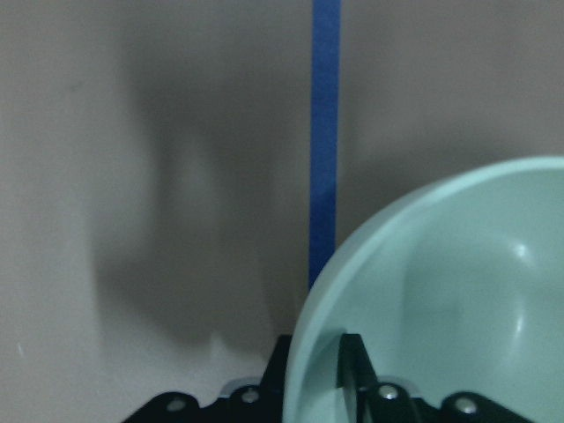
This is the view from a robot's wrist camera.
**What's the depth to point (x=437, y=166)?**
157 millimetres

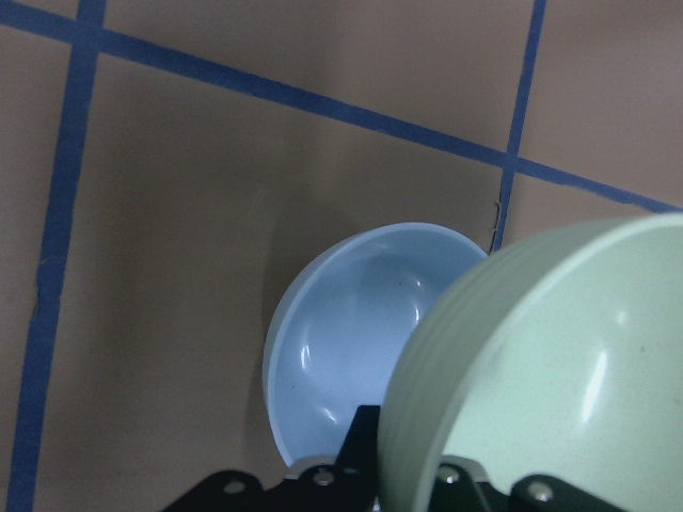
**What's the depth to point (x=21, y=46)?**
194 millimetres

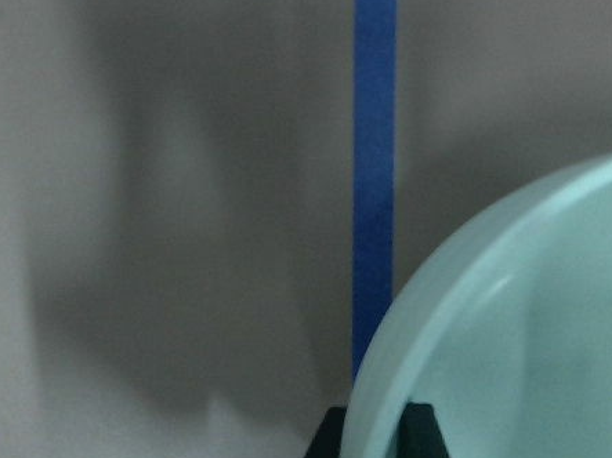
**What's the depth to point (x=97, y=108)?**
144 millimetres

